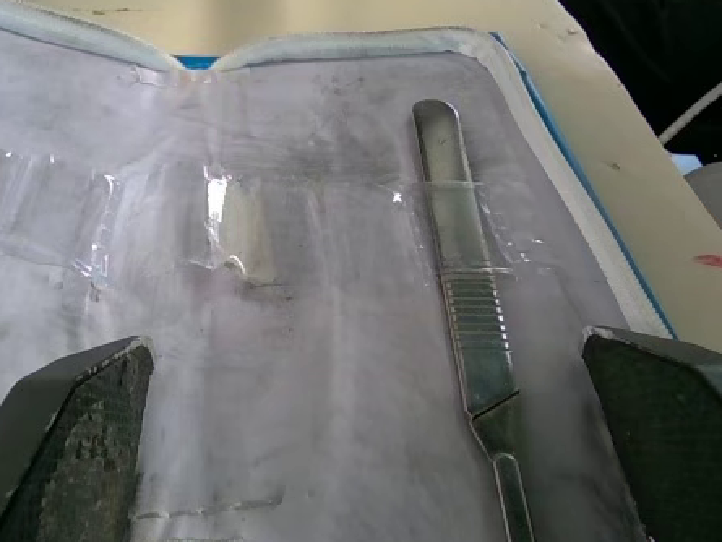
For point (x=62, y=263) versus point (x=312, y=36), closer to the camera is point (x=62, y=263).
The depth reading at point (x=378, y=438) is 9.5 centimeters.
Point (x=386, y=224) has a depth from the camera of 12.9 centimeters.
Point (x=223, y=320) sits 10.8 centimeters from the camera.
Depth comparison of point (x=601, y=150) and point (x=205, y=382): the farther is point (x=601, y=150).
